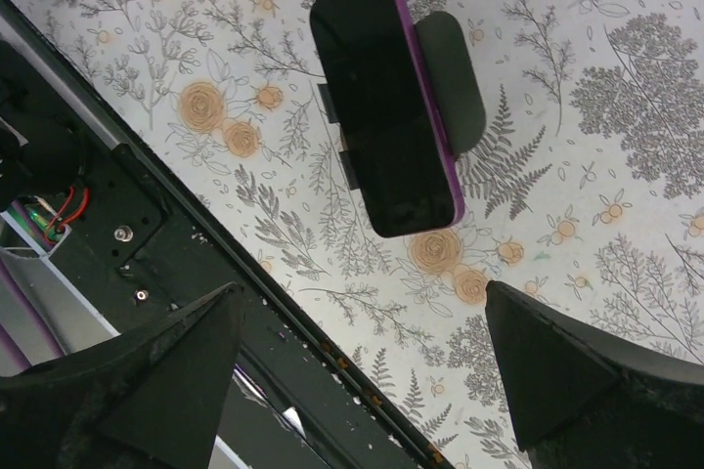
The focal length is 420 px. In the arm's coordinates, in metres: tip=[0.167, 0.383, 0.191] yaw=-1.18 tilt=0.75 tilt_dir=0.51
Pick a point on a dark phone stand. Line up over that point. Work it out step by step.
Dark phone stand: pixel (444, 49)
Where the gripper would land: (393, 232)
Gap right in the picture ~ 0.030 m
Gap up in the picture ~ 0.101 m
Picture right, in the arm's axes = (cos(yaw), sin(yaw)) = (cos(-1.18), sin(-1.18)) = (0.381, -0.925)
Picture up, in the arm's axes = (-sin(yaw), cos(yaw)) = (0.925, 0.381)
Move = gap right * picture right + gap up * picture up = 0.030 * (0.381, -0.925) + 0.101 * (0.925, 0.381) = (0.105, 0.011) m
Goal = tip + move = (0.167, 0.383) + (0.105, 0.011) = (0.272, 0.394) m
Distance to move = sqrt(0.105**2 + 0.011**2) = 0.106 m
Lined up before moving (within 0.02 m)? 0.106 >= 0.02, so no
